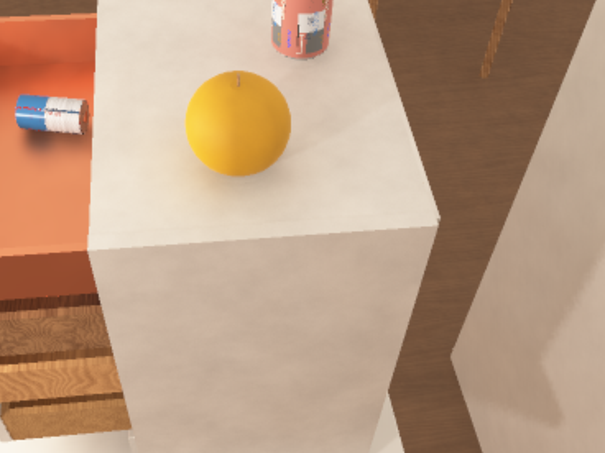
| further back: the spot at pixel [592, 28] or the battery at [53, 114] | the spot at pixel [592, 28] |
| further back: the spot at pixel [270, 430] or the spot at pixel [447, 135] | the spot at pixel [447, 135] |
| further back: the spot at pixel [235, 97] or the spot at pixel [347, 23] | the spot at pixel [347, 23] |
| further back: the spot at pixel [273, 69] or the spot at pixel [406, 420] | the spot at pixel [406, 420] |
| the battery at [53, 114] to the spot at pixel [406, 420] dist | 1.166 meters |
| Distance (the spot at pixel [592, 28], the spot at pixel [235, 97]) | 0.706 meters |
